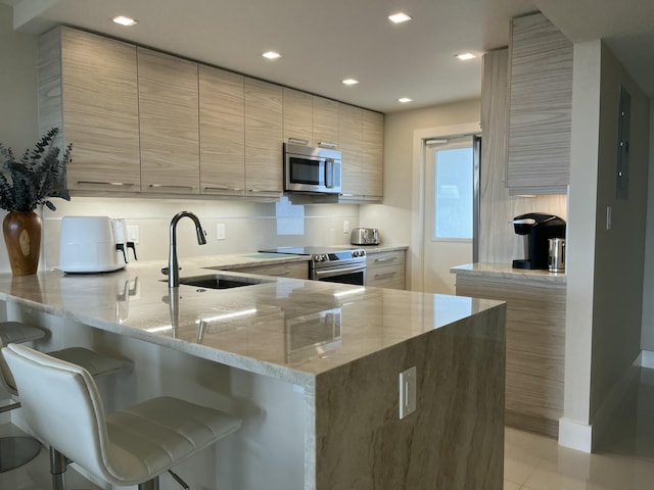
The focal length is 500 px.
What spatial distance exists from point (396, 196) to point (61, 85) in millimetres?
3229

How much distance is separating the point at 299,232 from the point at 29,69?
2520 mm

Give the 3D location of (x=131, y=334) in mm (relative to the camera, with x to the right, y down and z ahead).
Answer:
(-534, 244, 1377)

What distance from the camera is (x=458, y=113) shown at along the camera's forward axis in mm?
4637

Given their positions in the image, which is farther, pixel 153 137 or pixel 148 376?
pixel 153 137

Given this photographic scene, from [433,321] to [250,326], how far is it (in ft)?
1.71

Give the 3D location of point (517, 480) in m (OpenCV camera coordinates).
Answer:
(0.86, 1.07, 2.29)

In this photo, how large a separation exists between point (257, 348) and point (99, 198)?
252cm

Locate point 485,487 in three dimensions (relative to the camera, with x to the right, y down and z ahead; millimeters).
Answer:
(538, 821, 1707)

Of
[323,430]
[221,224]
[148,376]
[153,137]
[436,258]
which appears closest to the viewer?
[323,430]

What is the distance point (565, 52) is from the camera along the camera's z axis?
2.61 meters

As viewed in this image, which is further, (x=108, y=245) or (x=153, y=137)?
(x=153, y=137)

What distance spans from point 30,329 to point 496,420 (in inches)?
85.3

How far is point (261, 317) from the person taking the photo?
1.51m

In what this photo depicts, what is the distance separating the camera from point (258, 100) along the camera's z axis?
387 centimetres

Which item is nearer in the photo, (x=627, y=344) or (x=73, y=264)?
(x=73, y=264)

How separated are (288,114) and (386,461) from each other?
3363mm

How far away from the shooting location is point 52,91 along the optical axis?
285 cm

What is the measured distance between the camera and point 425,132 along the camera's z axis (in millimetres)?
4859

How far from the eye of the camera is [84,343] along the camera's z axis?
2336mm

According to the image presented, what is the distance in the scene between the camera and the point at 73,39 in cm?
280

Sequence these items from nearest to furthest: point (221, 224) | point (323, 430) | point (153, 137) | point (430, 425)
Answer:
point (323, 430) → point (430, 425) → point (153, 137) → point (221, 224)

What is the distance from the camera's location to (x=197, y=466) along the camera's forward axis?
182cm
